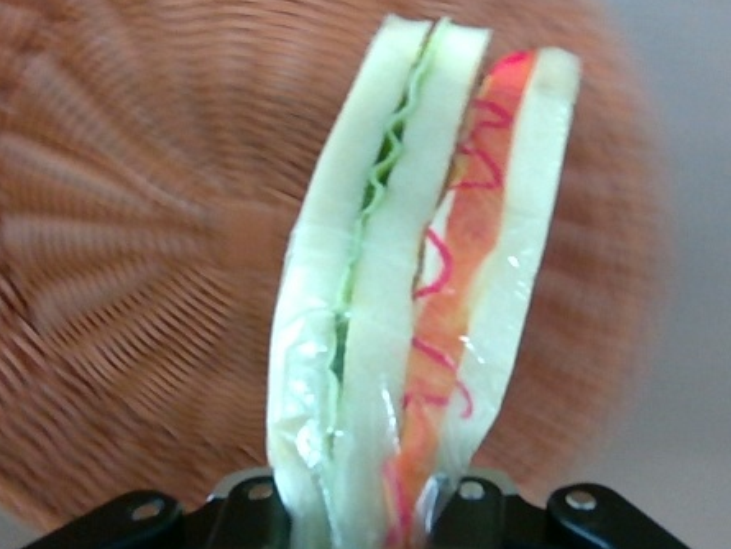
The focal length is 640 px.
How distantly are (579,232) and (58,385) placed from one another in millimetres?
232

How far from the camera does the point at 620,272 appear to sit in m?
0.217

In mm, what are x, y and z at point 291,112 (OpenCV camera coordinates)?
(-29, -64, 249)

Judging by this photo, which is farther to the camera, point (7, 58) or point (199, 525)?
point (7, 58)

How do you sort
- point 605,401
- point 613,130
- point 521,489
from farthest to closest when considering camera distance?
point 521,489, point 605,401, point 613,130

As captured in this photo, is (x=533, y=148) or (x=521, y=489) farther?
(x=521, y=489)

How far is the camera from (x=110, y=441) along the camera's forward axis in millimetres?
297

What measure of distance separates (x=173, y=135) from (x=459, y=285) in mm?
172

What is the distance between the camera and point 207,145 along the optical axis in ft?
0.847

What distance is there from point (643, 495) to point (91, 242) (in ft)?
0.919

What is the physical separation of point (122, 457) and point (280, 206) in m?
0.134

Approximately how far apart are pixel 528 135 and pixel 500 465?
0.540ft

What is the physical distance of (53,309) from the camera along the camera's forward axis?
0.940 feet

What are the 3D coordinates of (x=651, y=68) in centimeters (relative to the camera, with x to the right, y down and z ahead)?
(11.3, -8.1, 23.7)

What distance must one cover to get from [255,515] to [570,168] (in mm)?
160

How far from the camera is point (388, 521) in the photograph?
0.373 ft

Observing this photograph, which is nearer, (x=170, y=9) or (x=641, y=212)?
(x=641, y=212)

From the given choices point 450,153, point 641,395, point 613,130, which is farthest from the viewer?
point 641,395

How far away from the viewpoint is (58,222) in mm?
274

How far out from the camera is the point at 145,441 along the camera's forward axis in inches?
11.82

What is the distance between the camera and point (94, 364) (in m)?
0.295

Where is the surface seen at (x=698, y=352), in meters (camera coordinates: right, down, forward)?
(0.151, 0.035, 0.278)

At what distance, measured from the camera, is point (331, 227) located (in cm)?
12.9
